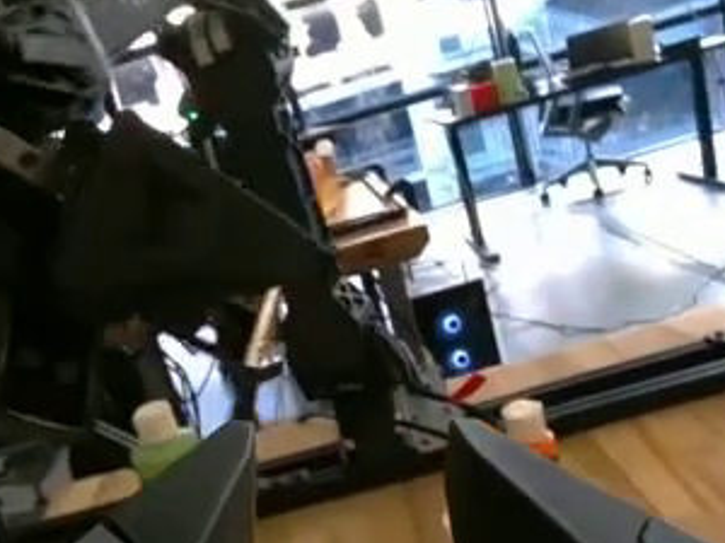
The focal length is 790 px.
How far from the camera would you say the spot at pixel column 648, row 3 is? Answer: 4.59m
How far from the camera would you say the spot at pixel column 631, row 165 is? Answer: 4.67m
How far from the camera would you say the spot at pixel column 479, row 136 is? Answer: 4.61m
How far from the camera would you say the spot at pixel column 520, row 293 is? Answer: 3.64m
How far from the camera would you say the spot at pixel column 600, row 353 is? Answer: 0.82m
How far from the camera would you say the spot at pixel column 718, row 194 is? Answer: 4.22m
